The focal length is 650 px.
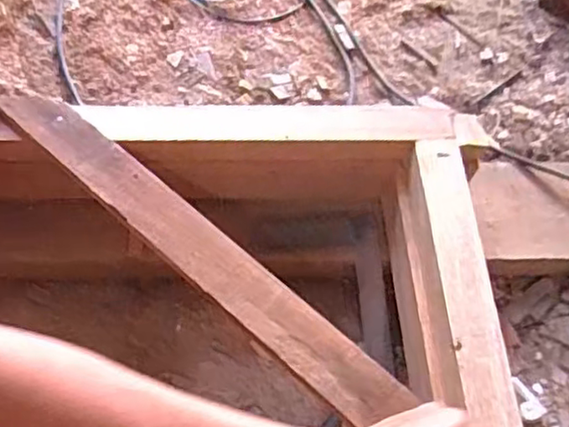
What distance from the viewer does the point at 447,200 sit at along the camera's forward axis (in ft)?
2.137

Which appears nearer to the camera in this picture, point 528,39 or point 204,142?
point 204,142

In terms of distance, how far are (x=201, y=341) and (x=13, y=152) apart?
0.285 m

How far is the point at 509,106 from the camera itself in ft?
2.980

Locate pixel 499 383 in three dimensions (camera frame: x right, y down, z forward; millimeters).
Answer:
(176, 145, 568)

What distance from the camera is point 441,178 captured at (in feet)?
2.171

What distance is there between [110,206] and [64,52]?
391 millimetres

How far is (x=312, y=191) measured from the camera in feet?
2.417

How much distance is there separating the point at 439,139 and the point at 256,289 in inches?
9.96

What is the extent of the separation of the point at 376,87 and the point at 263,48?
0.165 meters

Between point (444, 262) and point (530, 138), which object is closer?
point (444, 262)

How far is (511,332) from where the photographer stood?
749 millimetres

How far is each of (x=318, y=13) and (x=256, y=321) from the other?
574 millimetres

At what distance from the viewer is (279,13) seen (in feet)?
3.195

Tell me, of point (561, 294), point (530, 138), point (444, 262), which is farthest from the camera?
point (530, 138)

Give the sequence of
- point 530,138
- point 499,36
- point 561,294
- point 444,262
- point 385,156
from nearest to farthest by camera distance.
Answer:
point 444,262
point 385,156
point 561,294
point 530,138
point 499,36

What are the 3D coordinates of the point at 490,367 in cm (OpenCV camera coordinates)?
(17.1, 13.2, 57.5)

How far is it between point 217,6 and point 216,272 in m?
0.531

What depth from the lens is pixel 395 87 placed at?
0.918 metres

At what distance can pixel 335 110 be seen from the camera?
679mm

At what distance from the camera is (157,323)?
71.2cm

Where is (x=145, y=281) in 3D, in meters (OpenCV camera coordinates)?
(-0.159, 0.077, 0.715)
